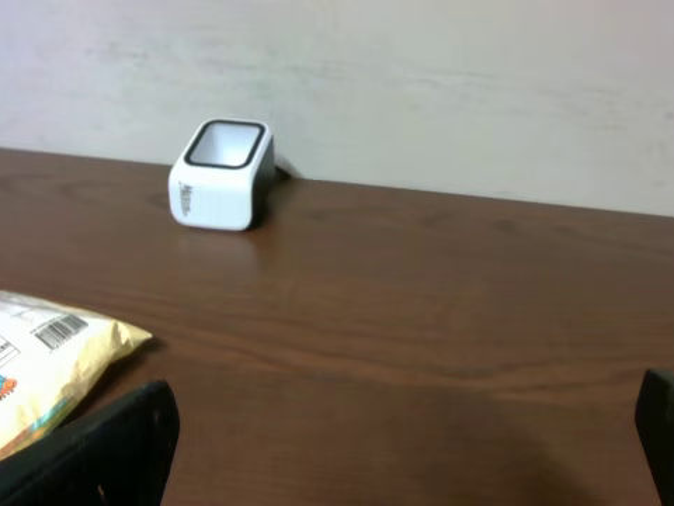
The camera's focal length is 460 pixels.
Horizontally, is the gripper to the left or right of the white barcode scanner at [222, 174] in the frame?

right

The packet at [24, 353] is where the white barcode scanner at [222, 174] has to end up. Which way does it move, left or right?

left

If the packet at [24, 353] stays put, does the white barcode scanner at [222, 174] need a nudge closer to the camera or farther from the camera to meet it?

closer

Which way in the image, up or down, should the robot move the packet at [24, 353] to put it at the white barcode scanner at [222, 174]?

up

